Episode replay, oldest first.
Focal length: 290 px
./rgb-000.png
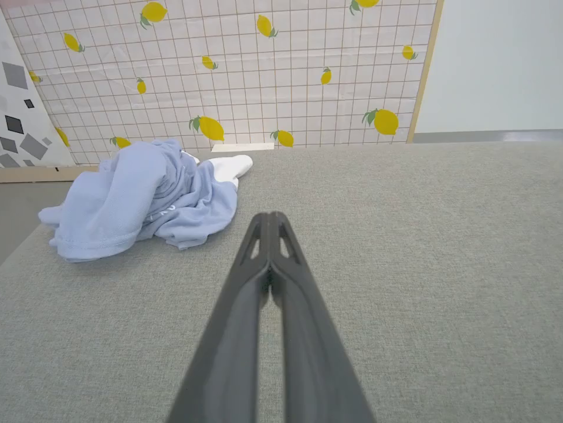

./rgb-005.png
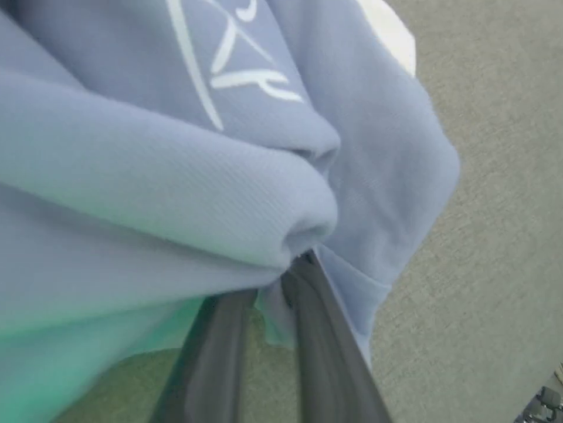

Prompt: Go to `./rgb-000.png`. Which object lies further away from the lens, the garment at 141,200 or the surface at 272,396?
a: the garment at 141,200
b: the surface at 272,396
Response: a

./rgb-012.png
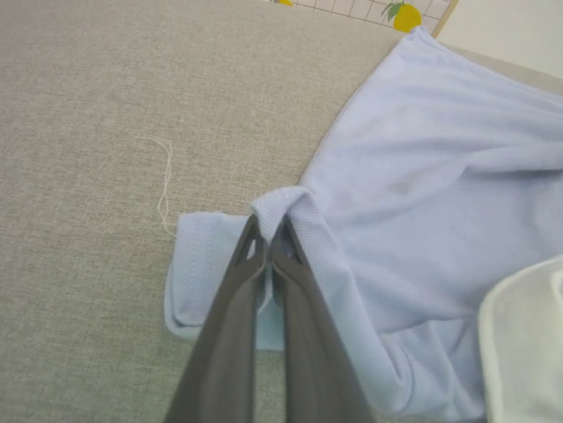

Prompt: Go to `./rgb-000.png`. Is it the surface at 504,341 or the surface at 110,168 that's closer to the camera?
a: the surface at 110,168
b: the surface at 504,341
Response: b

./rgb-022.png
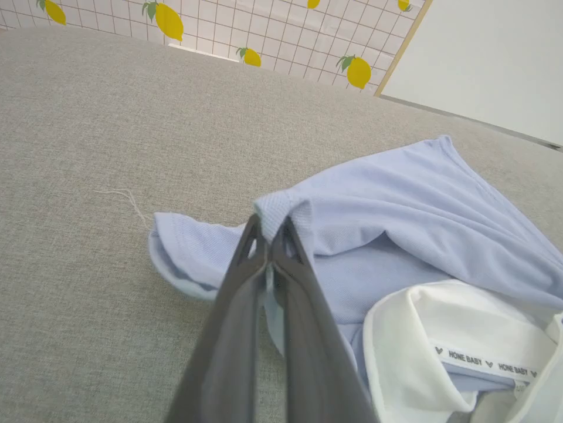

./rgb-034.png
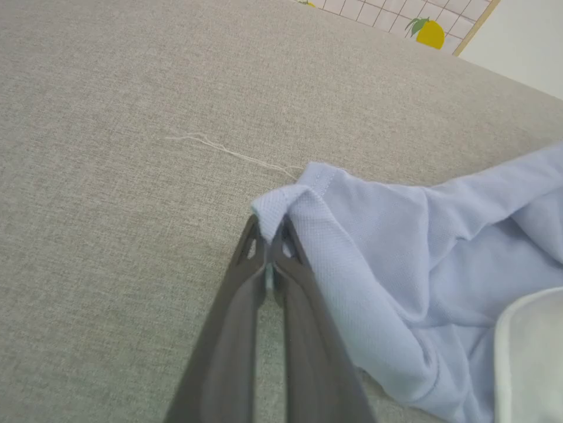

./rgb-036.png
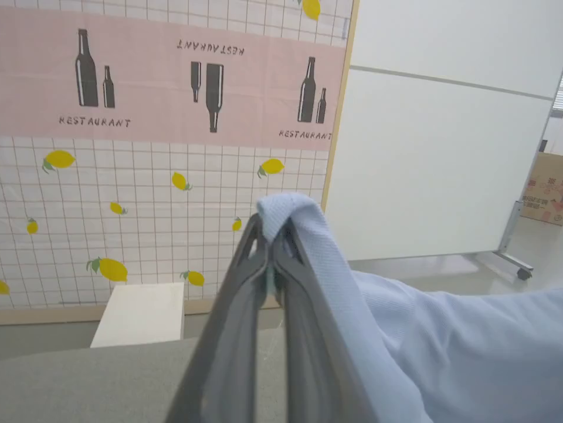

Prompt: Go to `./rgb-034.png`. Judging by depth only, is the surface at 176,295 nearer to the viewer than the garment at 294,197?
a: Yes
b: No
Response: b

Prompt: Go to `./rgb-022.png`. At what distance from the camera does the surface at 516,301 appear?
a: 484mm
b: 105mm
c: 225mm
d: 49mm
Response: c

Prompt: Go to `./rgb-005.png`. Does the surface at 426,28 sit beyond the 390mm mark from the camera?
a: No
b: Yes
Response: a

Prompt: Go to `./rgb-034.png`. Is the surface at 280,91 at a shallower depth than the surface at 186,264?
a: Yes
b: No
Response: b

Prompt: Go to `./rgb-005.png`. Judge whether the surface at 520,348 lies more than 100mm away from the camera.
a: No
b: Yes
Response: b

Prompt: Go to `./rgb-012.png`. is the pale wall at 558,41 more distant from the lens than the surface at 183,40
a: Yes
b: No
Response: a

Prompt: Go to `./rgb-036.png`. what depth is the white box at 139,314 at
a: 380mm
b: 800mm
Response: b

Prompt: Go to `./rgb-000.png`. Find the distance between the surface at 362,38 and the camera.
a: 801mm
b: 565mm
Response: a

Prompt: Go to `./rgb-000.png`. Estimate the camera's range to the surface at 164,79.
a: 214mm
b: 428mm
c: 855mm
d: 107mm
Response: c

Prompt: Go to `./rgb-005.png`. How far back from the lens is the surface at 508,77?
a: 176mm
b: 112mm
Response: a

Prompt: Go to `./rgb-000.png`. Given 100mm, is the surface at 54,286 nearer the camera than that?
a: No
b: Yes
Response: a

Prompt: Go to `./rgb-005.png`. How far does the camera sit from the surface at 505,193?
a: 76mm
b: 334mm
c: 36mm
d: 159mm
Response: d

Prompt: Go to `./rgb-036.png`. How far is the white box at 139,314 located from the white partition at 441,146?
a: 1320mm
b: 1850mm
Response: a

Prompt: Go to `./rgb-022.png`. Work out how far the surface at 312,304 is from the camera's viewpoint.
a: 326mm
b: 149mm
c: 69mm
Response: c

